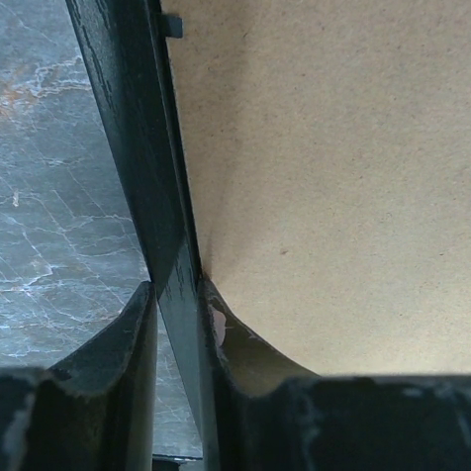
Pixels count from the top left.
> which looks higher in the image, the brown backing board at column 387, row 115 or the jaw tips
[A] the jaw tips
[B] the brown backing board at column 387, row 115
[B]
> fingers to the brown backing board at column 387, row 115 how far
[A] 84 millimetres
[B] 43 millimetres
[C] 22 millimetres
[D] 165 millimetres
[A]
